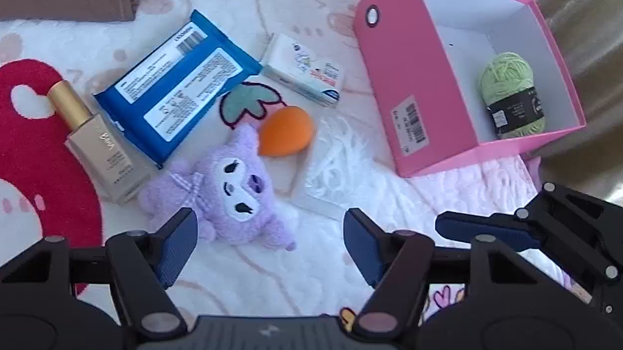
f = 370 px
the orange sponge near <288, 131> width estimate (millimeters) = 49
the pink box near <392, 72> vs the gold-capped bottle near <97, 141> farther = pink box
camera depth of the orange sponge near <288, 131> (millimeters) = 310
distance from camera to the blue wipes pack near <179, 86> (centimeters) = 30.6
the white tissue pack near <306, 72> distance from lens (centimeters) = 34.9
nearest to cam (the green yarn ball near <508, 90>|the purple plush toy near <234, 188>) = purple plush toy
